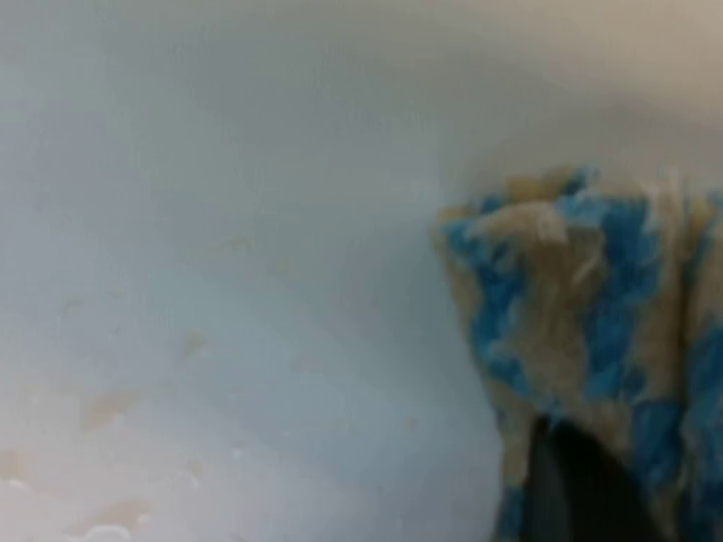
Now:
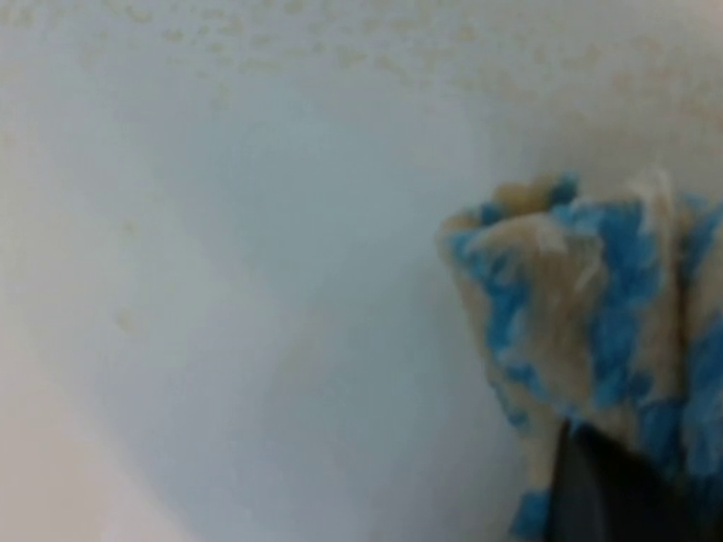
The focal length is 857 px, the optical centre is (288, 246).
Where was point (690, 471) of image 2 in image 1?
on the gripper
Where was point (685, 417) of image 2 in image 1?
moved
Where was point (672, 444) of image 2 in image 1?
on the gripper
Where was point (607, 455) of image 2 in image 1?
on the gripper
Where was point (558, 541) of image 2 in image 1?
on the gripper
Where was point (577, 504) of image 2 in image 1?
on the gripper
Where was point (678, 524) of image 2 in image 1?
on the gripper
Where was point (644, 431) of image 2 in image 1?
on the gripper
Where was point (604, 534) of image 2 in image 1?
on the gripper
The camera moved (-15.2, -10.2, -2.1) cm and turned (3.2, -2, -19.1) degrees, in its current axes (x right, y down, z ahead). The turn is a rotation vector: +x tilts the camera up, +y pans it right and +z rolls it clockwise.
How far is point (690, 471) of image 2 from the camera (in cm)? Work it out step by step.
Same point in image 1: it moves with the camera, so can't triangulate
Depth by eye ≈ 10.2 cm
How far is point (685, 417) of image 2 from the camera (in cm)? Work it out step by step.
Same point in image 1: it moved, so can't triangulate
Depth by eye ≈ 11.2 cm
